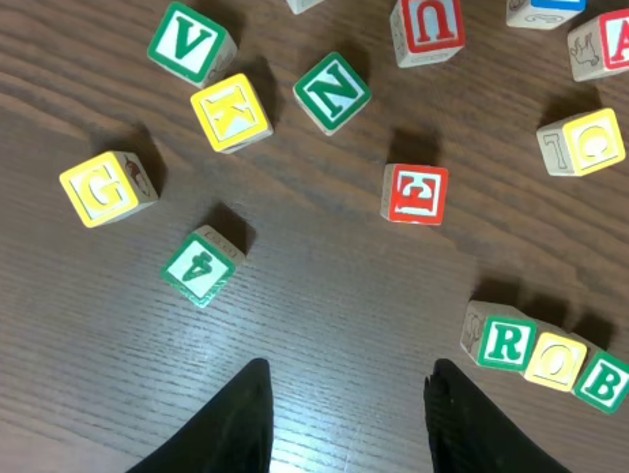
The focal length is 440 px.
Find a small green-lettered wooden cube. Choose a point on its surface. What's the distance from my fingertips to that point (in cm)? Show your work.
Where the fingertips would meet: at (341, 384), depth ≈ 9.5 cm
Small green-lettered wooden cube: at (199, 269), depth ≈ 22.8 cm
Forward = object depth - fingertip depth = 22.8 - 9.5 = 13.3 cm
Right of the fingertips ≈ -7.5 cm
Down from the fingertips ≈ -1.3 cm
Distance = sqrt(forward^2 + right^2 + down^2) = sqrt(13.3^2 + (-7.5)^2 + (-1.3)^2) = 15.3 cm
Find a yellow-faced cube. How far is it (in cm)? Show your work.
Pixel: (226, 104)
Edge pixels: (217, 84), (245, 145)
Apparent span = sqrt((245 - 217)^2 + (145 - 84)^2) = 67 px
True span ≈ 3.2 cm
Distance from the camera = focal length * true span / apparent span = 440 * 3.2 / 67 = 21.0 cm
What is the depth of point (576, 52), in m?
0.253
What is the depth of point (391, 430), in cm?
28.0
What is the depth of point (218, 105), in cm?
21.9
